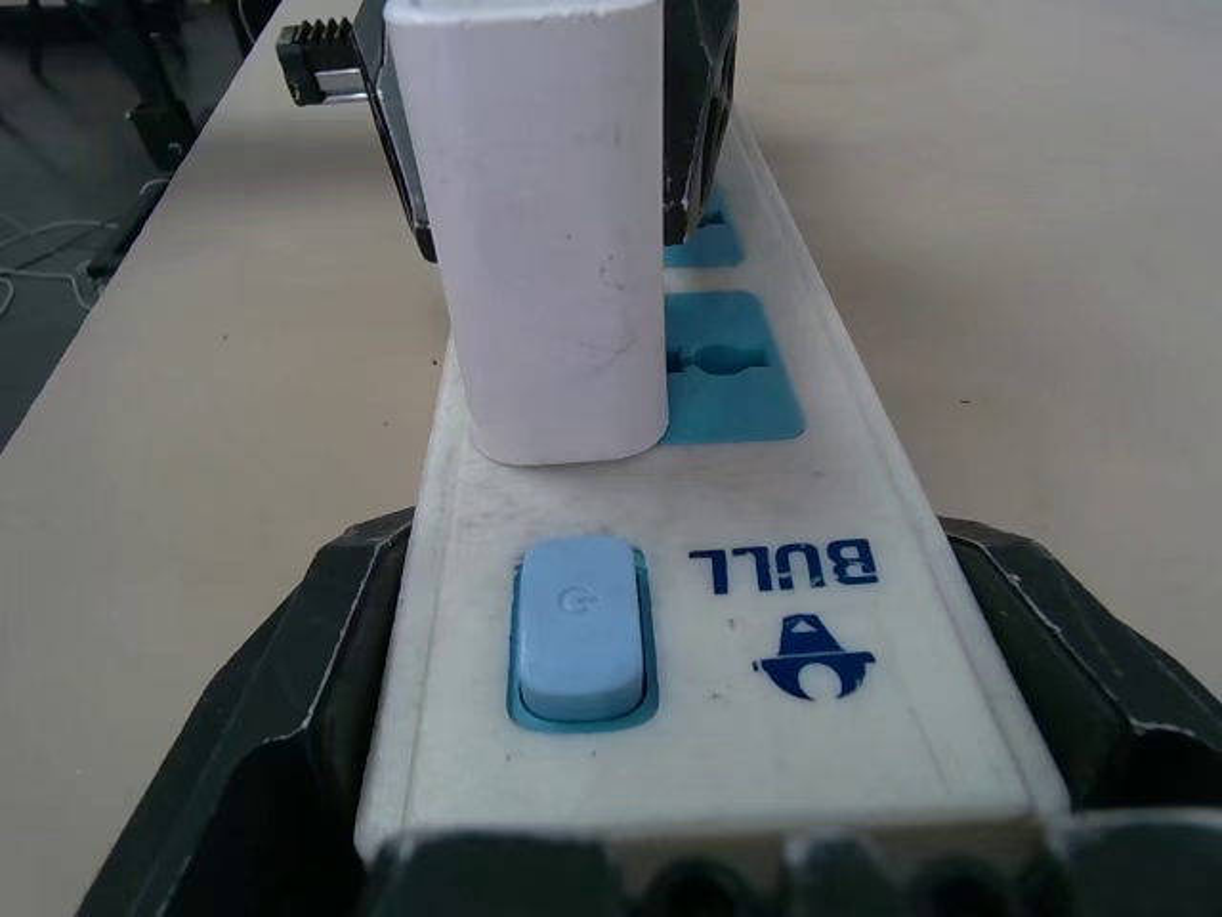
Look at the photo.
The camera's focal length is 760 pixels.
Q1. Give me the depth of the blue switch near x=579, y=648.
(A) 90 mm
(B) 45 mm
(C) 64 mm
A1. (C) 64 mm

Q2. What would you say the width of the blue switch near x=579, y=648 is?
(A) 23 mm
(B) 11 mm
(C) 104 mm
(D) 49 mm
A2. (B) 11 mm

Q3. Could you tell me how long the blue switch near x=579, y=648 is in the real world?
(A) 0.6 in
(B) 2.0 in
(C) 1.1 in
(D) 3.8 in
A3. (A) 0.6 in

